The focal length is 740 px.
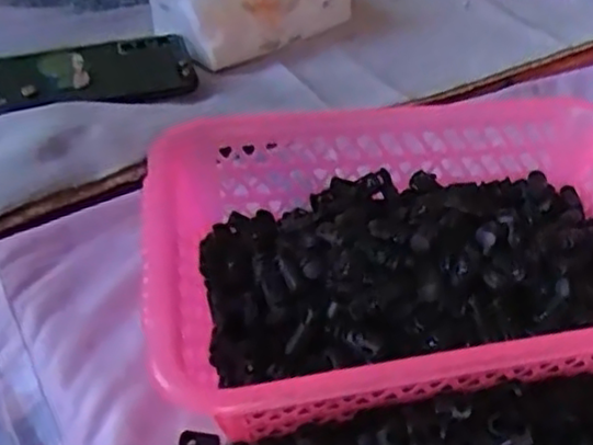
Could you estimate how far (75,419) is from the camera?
1.337ft

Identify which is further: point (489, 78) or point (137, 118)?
point (489, 78)

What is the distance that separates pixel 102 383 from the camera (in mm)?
417

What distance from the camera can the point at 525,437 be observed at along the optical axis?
33.7 cm

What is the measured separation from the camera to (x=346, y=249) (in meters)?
0.398

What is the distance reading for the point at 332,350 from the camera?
1.204 ft

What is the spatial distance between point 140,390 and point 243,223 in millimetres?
127

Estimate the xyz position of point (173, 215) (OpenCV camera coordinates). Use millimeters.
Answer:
(-64, -3, 415)

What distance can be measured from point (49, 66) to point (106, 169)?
137mm

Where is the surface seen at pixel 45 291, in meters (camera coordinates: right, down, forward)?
(-0.145, 0.041, 0.469)

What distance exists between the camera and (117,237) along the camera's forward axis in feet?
1.657

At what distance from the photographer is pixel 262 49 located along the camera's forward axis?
0.667 metres

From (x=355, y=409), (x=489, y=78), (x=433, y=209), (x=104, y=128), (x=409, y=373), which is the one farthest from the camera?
(x=489, y=78)

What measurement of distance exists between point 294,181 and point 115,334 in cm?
14.5

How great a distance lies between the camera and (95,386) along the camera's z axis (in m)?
0.417

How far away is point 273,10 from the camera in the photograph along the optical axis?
66.6 centimetres

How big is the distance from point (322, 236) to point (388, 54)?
31.2cm

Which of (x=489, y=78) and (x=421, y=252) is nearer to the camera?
(x=421, y=252)

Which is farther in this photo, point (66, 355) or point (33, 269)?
point (33, 269)

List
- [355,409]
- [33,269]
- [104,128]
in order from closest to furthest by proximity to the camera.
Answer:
[355,409] < [33,269] < [104,128]

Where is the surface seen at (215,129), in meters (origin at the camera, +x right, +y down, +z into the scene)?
(-0.047, -0.056, 0.470)

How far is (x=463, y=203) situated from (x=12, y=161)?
297mm

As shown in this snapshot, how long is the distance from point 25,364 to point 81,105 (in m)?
0.205
